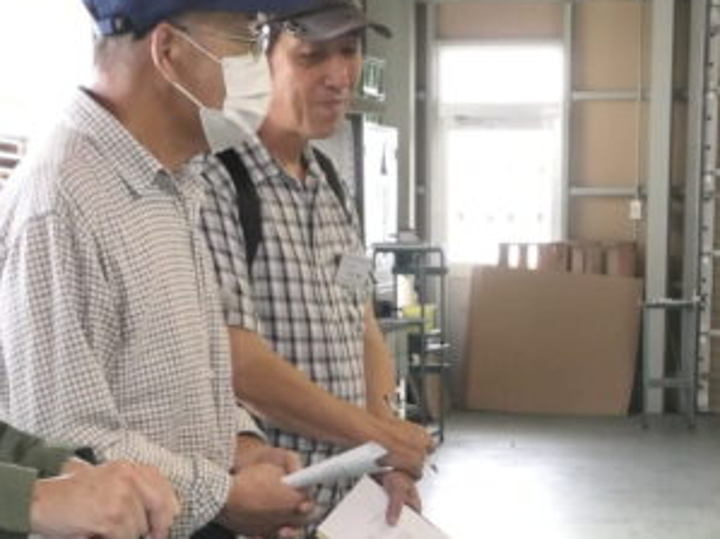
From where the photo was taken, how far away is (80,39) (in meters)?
4.84

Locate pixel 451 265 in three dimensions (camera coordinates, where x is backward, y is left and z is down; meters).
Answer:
(-10.01, -0.71, -0.03)

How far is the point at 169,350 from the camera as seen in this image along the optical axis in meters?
1.64

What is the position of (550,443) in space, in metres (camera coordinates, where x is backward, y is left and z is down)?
(-8.30, -1.23, 1.13)

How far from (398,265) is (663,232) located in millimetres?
2173

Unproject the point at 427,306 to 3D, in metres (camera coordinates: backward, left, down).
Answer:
(-8.66, -0.45, 0.25)

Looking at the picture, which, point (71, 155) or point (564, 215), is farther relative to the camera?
point (564, 215)

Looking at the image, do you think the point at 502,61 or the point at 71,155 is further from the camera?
the point at 502,61

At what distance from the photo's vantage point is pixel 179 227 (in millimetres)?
1732

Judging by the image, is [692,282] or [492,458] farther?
[692,282]

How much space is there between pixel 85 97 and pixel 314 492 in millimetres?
712

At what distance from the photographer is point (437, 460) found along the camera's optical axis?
25.5ft

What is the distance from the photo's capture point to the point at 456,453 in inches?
315

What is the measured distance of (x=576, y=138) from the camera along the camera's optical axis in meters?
9.70

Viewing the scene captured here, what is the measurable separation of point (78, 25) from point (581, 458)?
4293mm

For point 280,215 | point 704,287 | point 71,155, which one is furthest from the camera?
point 704,287

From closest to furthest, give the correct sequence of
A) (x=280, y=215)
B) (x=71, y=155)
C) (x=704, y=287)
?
(x=71, y=155) → (x=280, y=215) → (x=704, y=287)

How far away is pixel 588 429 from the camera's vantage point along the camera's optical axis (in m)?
8.82

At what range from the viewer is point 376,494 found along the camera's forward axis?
207 centimetres

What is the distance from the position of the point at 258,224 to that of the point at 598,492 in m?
5.11

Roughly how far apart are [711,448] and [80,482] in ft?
24.2

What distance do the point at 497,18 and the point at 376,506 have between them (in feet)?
26.6

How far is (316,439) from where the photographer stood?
212cm
